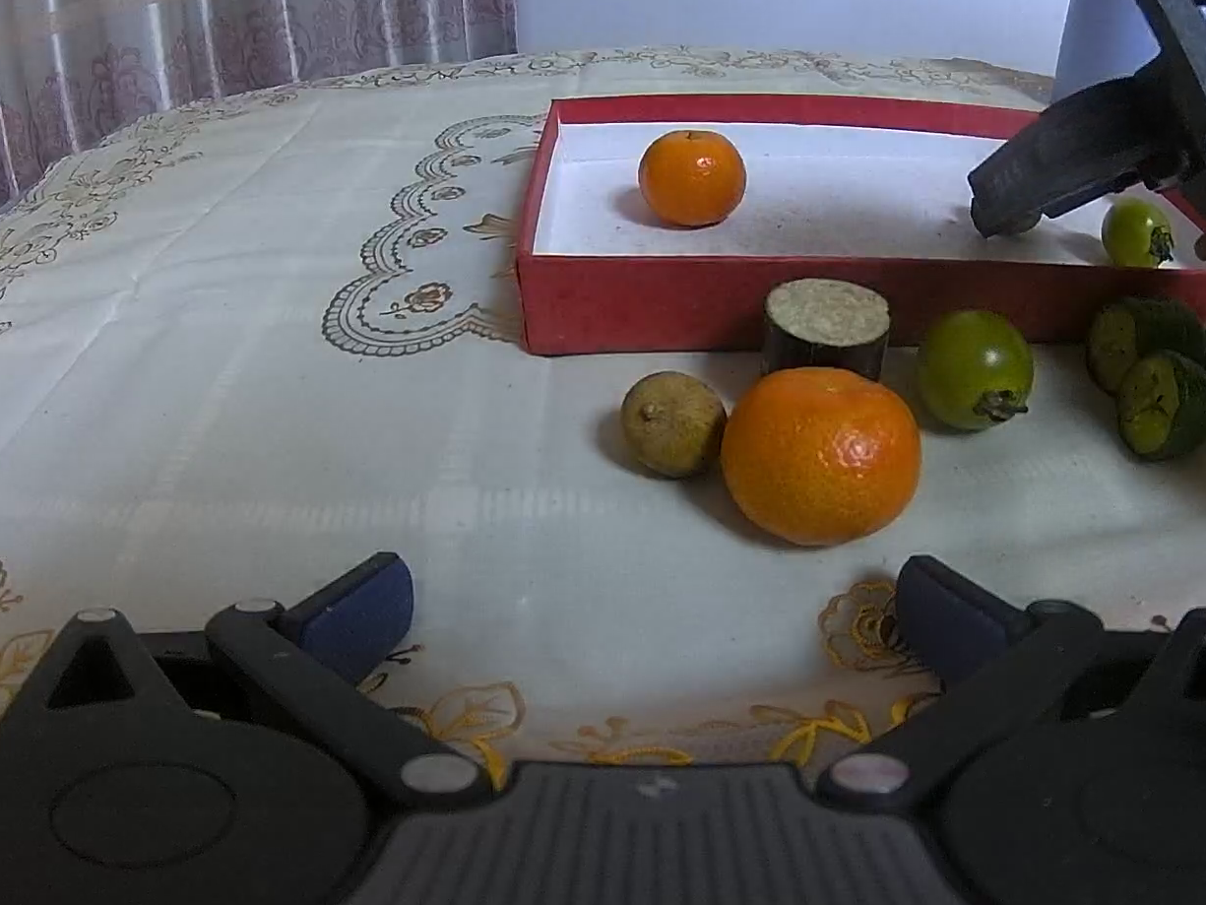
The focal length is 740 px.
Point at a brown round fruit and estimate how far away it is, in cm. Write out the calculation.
Location: (672, 422)
Endpoints: (658, 476), (683, 372)
Apparent size = sqrt((683 - 658)**2 + (476 - 372)**2) = 107 px
Physical size ~ 2.6 cm
Depth = focal length * physical size / apparent size = 740 * 2.6 / 107 = 18.0 cm
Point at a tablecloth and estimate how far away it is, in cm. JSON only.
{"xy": [185, 371], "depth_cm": 22.0}
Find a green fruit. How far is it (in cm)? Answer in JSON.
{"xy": [975, 367], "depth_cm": 18.2}
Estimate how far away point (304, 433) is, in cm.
19.5
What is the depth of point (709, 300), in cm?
21.3
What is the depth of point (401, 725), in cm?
6.8
